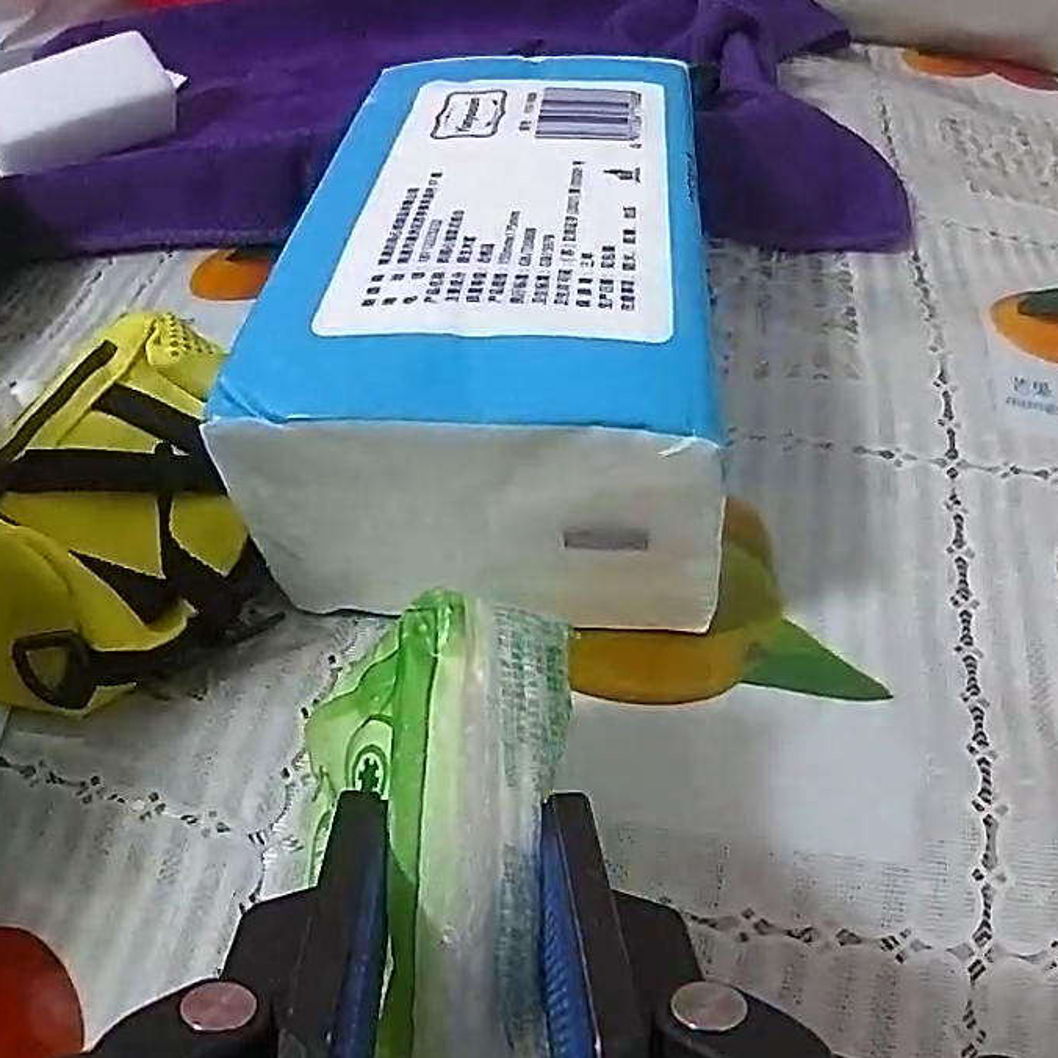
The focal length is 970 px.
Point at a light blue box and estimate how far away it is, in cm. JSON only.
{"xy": [464, 384], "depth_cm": 15.6}
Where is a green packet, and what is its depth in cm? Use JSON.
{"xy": [446, 723], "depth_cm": 11.4}
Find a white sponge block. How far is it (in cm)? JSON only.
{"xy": [91, 100], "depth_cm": 34.5}
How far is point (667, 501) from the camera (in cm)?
15.8
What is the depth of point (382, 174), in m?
0.204
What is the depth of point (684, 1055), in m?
0.071
